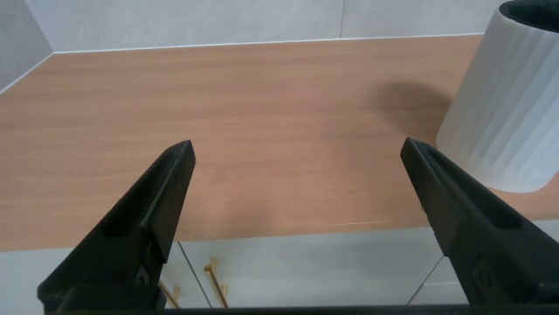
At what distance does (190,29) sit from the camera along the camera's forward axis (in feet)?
2.406

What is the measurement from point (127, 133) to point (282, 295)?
401mm

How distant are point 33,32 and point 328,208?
2.684ft

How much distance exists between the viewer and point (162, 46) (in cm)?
75.6

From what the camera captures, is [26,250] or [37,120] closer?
[26,250]

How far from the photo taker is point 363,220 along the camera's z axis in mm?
356

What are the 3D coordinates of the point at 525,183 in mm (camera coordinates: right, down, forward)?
(321, 28, 364)

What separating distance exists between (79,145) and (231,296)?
0.362 meters

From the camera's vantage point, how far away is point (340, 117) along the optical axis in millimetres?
513

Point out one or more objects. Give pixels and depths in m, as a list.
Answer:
- knife holder [506,104]: 0.326 m

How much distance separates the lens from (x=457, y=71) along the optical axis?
643 mm

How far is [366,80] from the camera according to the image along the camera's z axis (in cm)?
61.3

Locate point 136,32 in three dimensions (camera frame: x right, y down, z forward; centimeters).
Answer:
(-36.6, -33.3, 73.1)

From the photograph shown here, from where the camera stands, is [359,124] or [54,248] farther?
[359,124]

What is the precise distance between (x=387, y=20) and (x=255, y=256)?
704 millimetres

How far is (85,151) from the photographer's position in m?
0.454

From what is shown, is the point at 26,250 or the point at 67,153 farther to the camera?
the point at 67,153

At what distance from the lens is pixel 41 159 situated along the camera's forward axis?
0.443m
